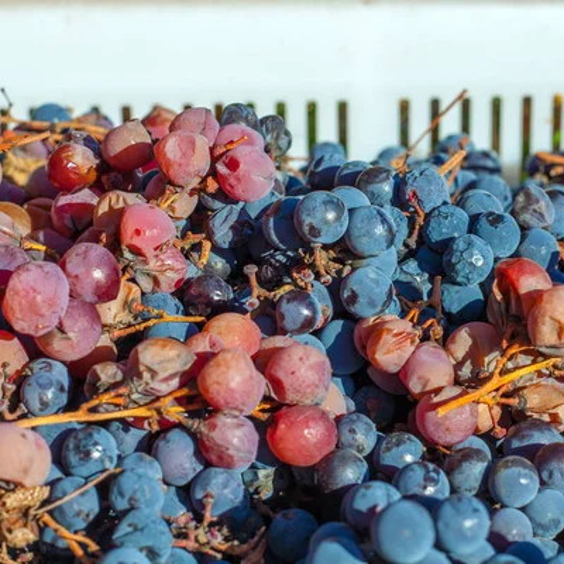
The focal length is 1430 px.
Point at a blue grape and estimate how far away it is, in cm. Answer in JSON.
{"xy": [422, 482], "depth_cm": 32.9}
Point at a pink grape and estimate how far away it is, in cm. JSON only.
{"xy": [11, 454], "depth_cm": 31.0}
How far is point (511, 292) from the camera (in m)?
0.357
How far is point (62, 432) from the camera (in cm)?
33.7
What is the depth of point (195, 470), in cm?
33.9
